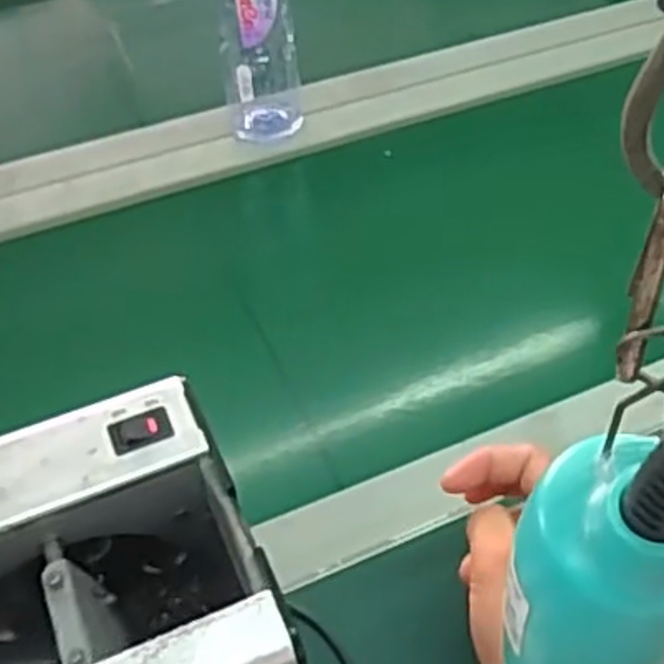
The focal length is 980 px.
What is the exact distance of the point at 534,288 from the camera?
956 mm

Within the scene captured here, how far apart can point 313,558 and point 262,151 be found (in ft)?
1.232

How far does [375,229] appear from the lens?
35.09 inches

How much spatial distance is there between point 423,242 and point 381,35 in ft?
1.783

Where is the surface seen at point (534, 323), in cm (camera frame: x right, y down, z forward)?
(20.5, -0.9, 97.4)

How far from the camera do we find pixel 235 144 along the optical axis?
0.756m

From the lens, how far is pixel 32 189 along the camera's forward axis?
727 mm

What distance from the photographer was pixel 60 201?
2.383 feet

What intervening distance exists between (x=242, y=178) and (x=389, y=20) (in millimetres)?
639

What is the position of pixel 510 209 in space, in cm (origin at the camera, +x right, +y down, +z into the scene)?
(17.0, -11.7, 91.2)

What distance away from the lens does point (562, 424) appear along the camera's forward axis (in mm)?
545

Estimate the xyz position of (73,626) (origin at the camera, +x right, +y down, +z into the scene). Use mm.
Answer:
(-82, 94, 326)

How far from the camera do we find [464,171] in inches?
34.80

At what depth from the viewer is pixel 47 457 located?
1.163 ft

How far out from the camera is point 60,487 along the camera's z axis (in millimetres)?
345
